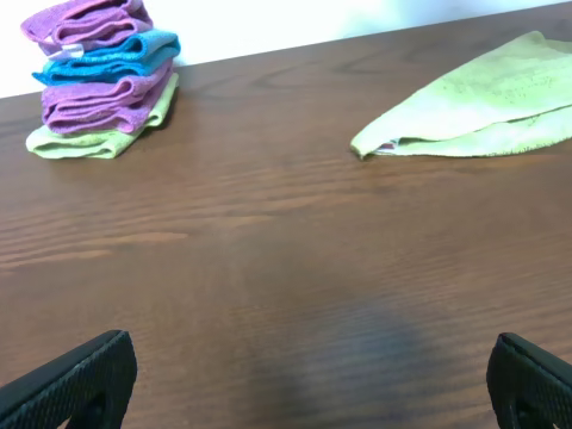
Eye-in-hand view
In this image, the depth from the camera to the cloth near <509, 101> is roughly 38.4 cm.
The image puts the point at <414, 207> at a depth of 31.5 cm.
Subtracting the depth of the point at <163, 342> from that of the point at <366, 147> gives 10.8 cm.
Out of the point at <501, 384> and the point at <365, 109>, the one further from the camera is the point at <365, 109>.
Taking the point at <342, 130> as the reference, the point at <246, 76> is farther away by 11.8 cm.
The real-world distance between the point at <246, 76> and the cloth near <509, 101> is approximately 32.5 cm.
